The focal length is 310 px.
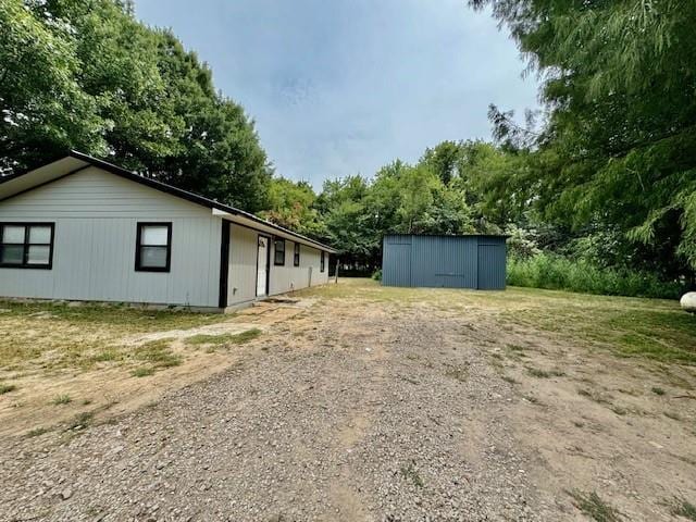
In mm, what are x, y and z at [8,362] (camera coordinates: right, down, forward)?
(-3629, 1086, 3279)

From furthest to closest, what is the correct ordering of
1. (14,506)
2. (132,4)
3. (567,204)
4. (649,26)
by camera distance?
(132,4)
(567,204)
(649,26)
(14,506)

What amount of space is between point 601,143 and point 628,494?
11.8ft

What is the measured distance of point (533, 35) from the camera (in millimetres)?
3312

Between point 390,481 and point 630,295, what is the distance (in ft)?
52.7

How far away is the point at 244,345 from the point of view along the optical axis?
4.18 m

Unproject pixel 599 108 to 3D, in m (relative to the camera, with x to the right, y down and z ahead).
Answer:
(2.80, -1.70, 3.42)

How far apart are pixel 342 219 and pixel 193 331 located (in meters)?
19.4

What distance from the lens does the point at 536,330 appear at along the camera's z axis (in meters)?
5.65

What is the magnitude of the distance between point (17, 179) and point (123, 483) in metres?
8.39

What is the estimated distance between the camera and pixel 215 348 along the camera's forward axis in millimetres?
3982

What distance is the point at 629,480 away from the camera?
167cm

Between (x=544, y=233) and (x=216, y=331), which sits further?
(x=544, y=233)

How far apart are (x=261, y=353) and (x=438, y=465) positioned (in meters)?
2.60

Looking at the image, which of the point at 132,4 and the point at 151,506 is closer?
the point at 151,506

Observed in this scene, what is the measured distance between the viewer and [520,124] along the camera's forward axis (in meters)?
4.28

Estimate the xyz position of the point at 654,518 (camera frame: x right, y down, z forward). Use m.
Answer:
(1.40, 1.18, 1.41)

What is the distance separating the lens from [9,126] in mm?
9438

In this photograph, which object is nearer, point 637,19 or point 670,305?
point 637,19

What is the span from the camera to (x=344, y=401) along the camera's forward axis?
2553 millimetres

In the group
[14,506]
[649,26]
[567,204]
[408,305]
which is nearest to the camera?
[14,506]

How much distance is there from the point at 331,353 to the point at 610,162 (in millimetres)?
3728

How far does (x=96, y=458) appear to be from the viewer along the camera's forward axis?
5.73 feet
